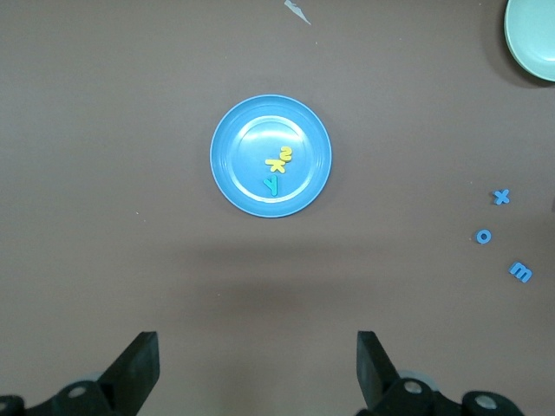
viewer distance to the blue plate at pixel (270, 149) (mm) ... 561
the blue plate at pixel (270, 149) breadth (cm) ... 19.7
